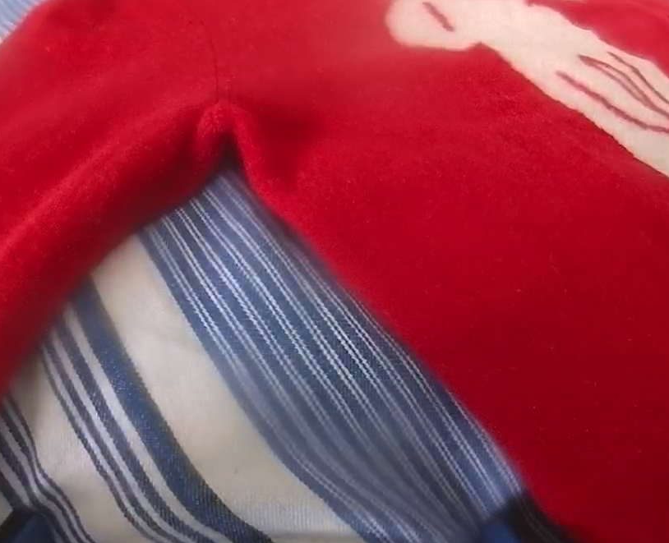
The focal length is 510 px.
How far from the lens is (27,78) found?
152 mm

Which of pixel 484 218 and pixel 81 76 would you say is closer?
pixel 484 218

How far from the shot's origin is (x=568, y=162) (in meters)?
0.14

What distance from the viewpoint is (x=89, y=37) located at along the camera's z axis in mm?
169

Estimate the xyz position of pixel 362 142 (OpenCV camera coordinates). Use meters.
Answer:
(0.008, -0.035, 0.134)

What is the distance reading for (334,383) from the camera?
9.6 centimetres

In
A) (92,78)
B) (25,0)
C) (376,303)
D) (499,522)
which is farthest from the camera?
(25,0)

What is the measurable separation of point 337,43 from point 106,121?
86 millimetres

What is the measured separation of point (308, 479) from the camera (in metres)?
0.09

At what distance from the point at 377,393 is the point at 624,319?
6.3 centimetres

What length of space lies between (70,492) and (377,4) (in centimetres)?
21.7

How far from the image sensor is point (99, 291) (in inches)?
4.00

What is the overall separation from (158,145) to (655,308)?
0.13 metres

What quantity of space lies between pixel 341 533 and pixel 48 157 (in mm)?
121

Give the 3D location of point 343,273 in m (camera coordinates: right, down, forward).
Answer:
(0.002, 0.000, 0.110)

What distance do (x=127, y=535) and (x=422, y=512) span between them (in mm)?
54

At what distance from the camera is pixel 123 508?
0.08 metres

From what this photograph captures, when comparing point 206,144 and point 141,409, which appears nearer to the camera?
point 141,409

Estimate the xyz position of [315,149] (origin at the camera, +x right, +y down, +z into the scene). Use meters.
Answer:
(-0.004, -0.032, 0.130)

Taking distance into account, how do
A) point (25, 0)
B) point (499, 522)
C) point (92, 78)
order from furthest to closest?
1. point (25, 0)
2. point (92, 78)
3. point (499, 522)

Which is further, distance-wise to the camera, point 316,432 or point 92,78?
point 92,78

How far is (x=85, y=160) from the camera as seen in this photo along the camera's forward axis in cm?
11.6

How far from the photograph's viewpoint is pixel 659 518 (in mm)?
79
